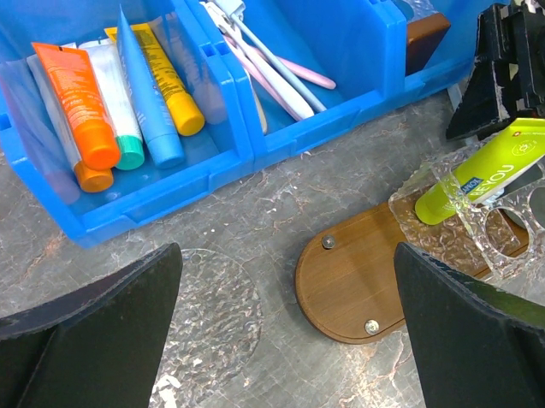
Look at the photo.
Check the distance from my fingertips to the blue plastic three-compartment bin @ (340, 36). 29.5 cm
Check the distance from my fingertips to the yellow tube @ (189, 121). 23.5 cm
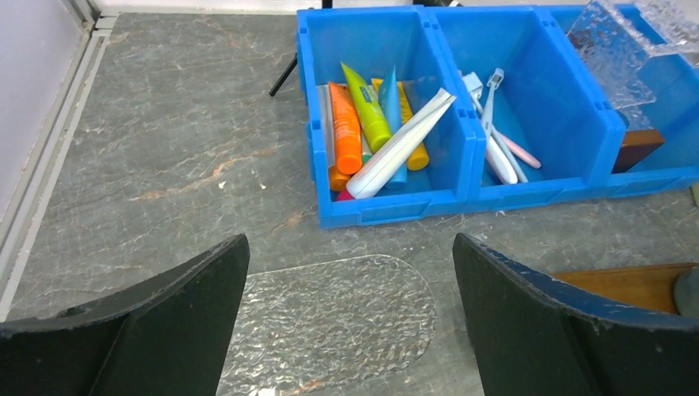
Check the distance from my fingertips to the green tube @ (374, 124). 26.6 cm
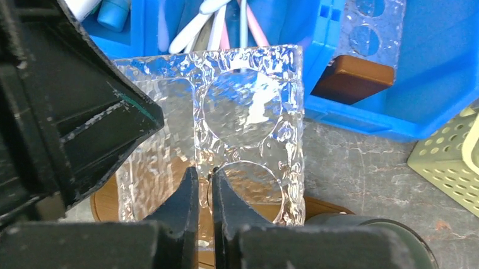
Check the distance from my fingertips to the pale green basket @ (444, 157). 28.2 cm
